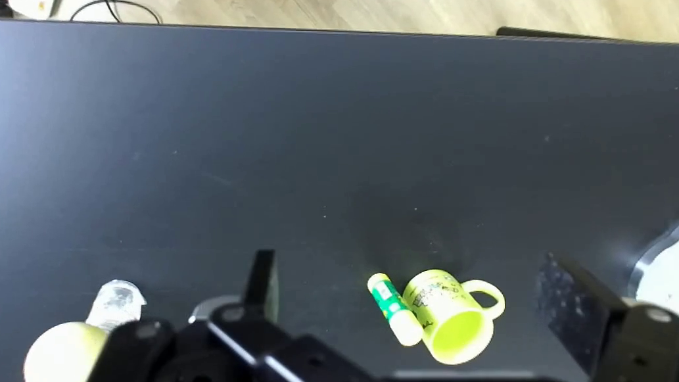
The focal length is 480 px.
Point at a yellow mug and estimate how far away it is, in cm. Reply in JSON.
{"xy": [455, 319], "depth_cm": 61.9}
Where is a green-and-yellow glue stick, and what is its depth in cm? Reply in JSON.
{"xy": [405, 326], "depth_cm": 56.8}
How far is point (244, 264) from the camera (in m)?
0.59
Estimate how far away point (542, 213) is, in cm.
67.5
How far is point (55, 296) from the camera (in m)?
0.55
